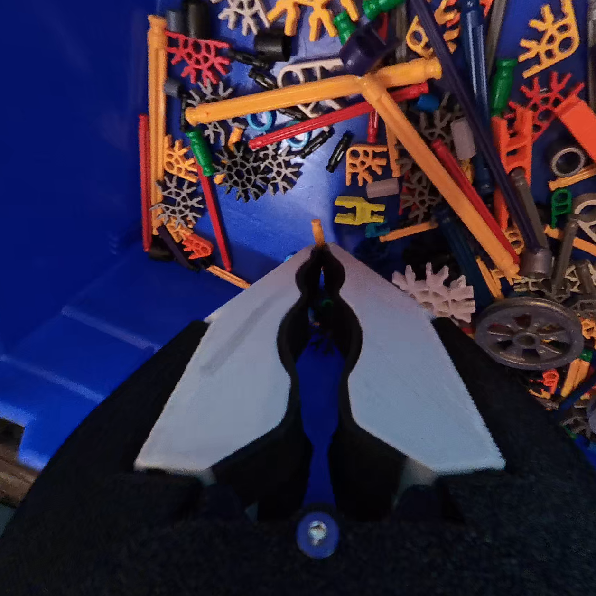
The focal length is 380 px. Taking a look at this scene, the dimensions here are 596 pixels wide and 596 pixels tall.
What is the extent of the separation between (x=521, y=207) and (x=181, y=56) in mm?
125

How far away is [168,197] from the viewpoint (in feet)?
0.561

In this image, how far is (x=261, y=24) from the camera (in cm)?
12.2

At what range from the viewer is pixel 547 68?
0.105 m

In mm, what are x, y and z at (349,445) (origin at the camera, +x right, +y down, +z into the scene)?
(10, 28, 73)

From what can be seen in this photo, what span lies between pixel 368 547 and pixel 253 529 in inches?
0.61

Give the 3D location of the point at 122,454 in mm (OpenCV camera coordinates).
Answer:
(-30, 27, 68)

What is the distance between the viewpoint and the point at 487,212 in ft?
0.415

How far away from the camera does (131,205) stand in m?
0.168

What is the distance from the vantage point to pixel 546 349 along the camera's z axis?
0.491 feet

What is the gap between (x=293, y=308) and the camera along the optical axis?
100mm

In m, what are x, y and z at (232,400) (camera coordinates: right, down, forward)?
(-0.013, 0.020, 0.076)

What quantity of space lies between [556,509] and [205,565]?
0.167 feet

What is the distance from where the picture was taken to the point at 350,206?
0.471 ft

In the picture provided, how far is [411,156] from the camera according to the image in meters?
0.123

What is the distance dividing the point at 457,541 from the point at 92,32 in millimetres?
148

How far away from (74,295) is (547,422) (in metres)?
0.169

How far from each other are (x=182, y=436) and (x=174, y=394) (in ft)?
0.035
